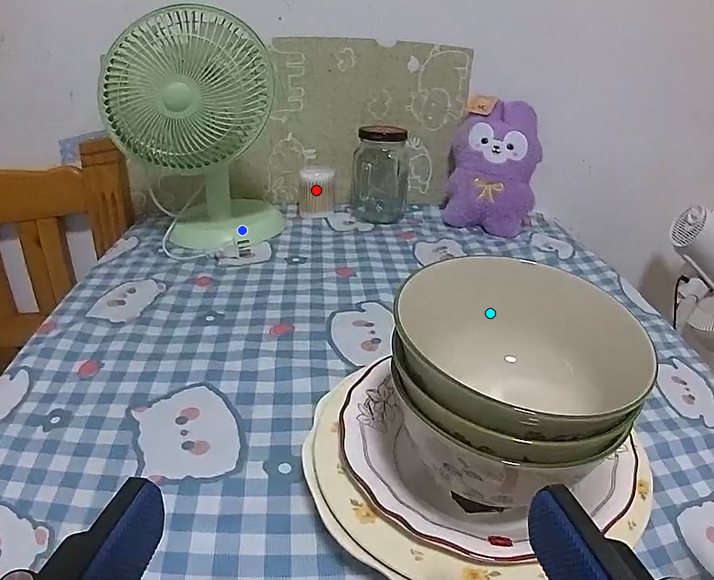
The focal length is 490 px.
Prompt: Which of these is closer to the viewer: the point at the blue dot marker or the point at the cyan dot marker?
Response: It looks like the point at the cyan dot marker is nearer.

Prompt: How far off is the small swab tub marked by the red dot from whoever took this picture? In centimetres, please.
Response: It's 71.7 centimeters away.

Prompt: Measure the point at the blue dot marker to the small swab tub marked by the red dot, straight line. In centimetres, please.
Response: Just about 13.6 centimeters.

